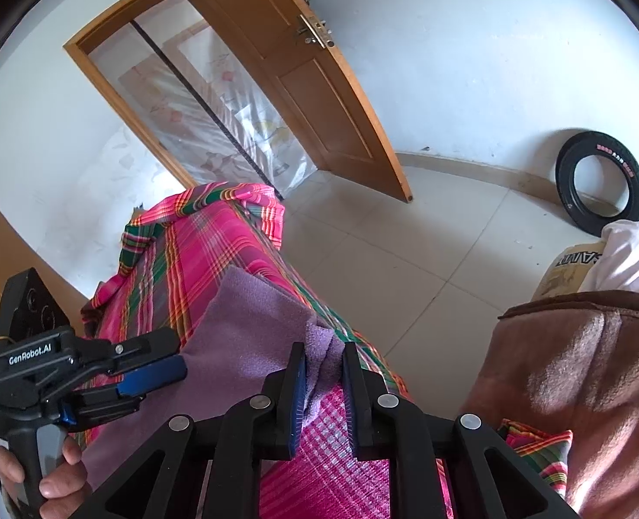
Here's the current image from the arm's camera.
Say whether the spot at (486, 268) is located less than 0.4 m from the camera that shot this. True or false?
False.
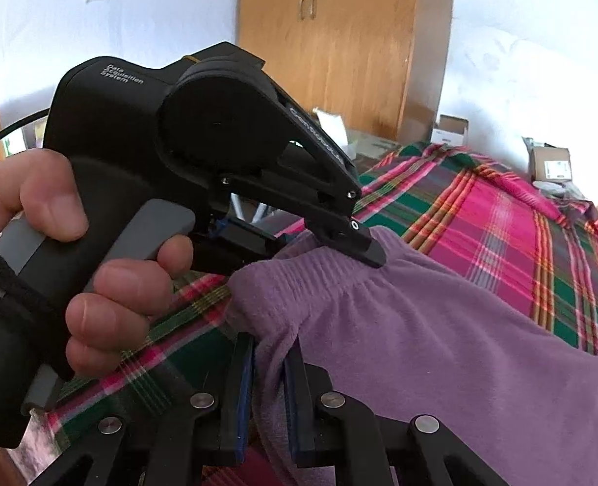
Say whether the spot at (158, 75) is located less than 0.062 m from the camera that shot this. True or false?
False.
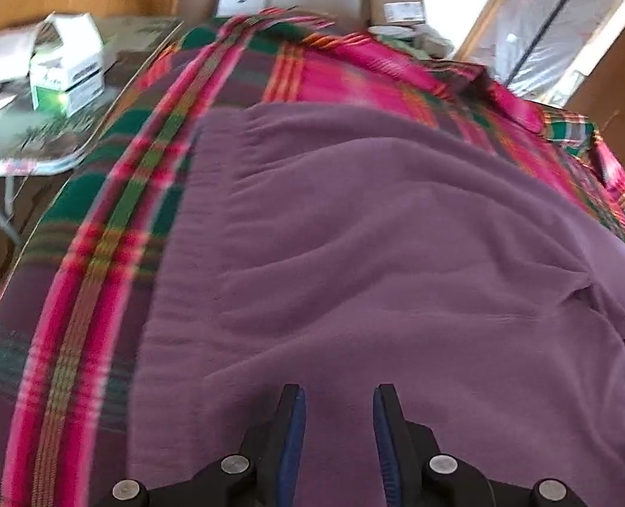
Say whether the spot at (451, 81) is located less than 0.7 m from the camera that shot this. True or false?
True.
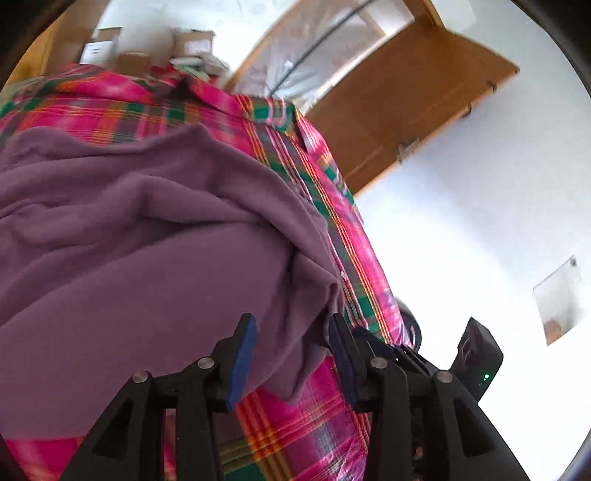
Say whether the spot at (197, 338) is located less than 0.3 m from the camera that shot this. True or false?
True.
